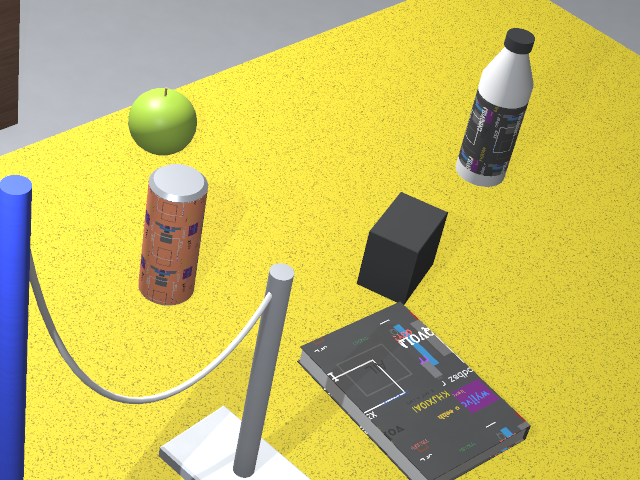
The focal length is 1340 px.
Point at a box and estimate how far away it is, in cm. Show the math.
Location: (401, 248)
Opposite edges: (380, 294), (421, 201)
Apparent size = √((421 - 380)² + (294 - 201)²) = 102 px
Physical size ≈ 10.0 cm
Depth = focal length × physical size / apparent size = 1340 × 10.0 / 102 = 131.4 cm
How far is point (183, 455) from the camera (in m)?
1.112
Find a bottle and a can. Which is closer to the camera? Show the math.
Bottle: pixel (497, 112), depth ≈ 142.1 cm
Can: pixel (172, 234), depth ≈ 120.1 cm
Compare the depths: 120.1 < 142.1
Closer to the camera: can
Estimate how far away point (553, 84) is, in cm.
166.9
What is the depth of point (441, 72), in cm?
164.8
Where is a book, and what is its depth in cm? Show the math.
Location: (413, 395)
Opposite edges: (344, 326), (481, 463)
Apparent size = √((481 - 344)² + (463 - 326)²) = 194 px
Physical size ≈ 18.2 cm
Depth = focal length × physical size / apparent size = 1340 × 18.2 / 194 = 125.7 cm
